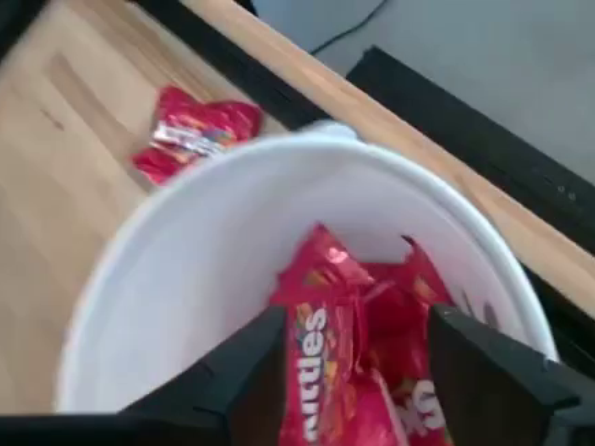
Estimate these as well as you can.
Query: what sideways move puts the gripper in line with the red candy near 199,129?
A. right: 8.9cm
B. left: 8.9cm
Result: B. left: 8.9cm
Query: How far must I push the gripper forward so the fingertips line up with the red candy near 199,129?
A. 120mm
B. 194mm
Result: B. 194mm
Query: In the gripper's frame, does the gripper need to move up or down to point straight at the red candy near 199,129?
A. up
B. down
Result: A. up
